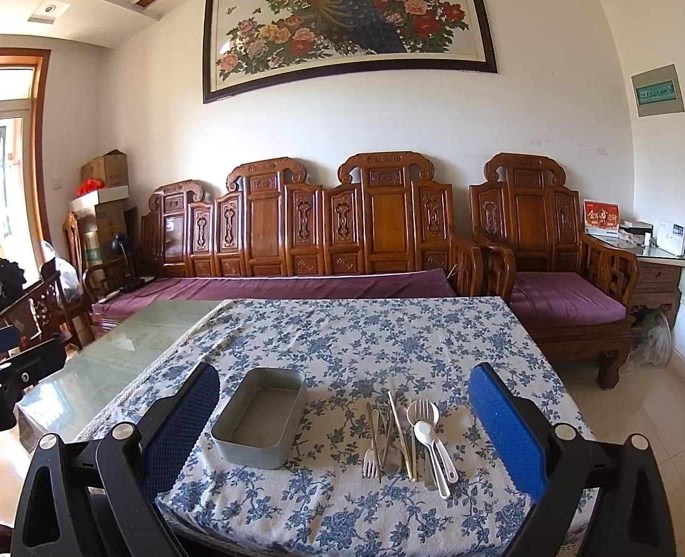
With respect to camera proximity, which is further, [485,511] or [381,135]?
[381,135]

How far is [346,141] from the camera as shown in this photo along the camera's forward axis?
63.90 inches

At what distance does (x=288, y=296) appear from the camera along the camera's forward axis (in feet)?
4.652

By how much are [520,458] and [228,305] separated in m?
1.084

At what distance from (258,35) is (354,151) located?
104.3cm

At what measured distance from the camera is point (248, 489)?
1.202 ft

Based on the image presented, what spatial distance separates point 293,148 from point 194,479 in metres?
1.702

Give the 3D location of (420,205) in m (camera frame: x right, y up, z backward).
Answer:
(0.418, 0.391, -1.578)

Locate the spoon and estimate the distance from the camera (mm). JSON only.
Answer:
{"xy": [423, 430], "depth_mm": 438}

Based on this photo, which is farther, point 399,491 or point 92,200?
point 92,200

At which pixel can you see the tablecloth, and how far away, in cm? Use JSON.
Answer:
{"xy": [395, 344], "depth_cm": 75.2}

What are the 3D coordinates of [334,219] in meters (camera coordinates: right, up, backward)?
(-0.044, 0.326, -1.677)

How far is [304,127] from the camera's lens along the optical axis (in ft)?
5.368

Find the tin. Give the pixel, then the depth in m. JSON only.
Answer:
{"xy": [260, 417], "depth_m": 0.523}

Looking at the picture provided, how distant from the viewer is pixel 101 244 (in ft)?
5.420

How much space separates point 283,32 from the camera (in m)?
1.429

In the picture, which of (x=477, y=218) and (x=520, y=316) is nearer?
(x=520, y=316)

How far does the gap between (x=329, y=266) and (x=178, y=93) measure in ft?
5.410

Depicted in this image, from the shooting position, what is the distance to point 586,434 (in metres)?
0.359

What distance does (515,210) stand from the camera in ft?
4.828

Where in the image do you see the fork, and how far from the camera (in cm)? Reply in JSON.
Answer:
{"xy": [370, 454], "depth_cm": 41.7}
